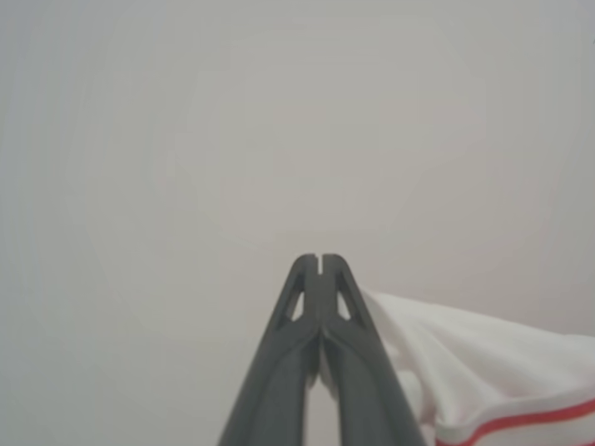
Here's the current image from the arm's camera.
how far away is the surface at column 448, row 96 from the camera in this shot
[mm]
about 419 mm
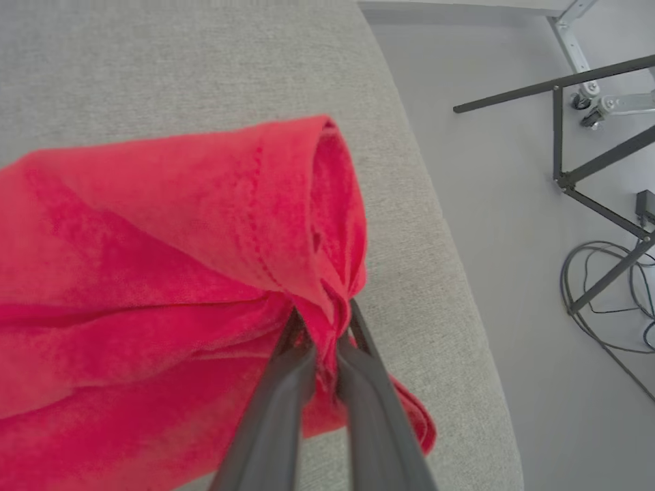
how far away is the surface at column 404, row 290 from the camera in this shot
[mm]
about 224 mm
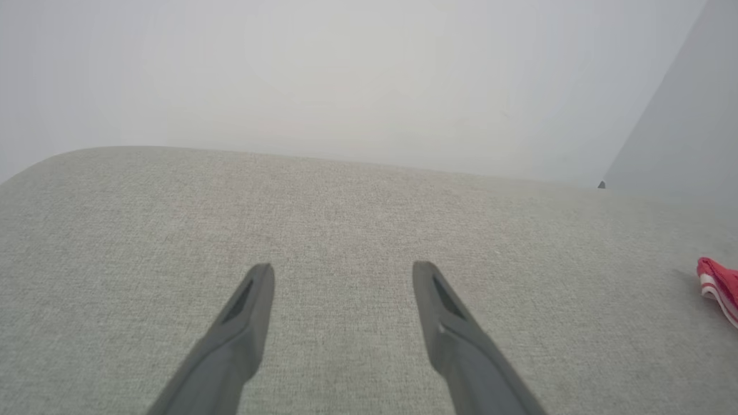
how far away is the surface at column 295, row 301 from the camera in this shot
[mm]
about 220 mm
